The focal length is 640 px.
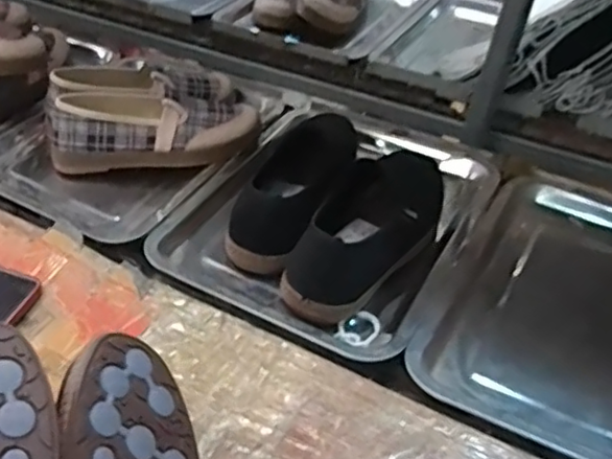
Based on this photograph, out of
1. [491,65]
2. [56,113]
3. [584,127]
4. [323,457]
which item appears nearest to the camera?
[323,457]

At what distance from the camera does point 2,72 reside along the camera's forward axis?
78.1cm

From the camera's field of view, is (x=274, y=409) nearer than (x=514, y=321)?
Yes

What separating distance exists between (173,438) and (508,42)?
61.0cm

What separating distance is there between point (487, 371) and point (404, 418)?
0.10m

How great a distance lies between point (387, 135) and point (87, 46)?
495mm

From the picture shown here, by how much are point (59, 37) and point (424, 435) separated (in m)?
0.80

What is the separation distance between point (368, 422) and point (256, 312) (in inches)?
5.46

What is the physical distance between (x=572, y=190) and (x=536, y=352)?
261 millimetres

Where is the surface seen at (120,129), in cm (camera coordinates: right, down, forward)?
(-21.3, -11.5, 72.8)

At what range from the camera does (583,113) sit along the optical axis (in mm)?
937

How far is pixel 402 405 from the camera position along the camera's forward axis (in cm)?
52.8

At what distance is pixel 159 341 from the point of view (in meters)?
0.55

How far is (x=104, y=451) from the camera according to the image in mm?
358

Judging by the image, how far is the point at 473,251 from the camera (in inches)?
28.20

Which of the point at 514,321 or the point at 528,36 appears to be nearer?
the point at 514,321

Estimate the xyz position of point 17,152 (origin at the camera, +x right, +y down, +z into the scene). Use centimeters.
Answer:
(-35.9, -9.8, 76.7)

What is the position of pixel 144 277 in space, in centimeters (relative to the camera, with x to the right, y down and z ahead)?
(-15.7, 4.7, 60.8)

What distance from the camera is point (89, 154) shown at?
727 millimetres

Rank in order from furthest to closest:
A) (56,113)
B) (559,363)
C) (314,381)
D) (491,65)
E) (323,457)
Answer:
(491,65) → (56,113) → (559,363) → (314,381) → (323,457)

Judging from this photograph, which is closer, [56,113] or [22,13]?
[56,113]

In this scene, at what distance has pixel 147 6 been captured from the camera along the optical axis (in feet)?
3.82

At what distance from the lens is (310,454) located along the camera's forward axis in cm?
48.0
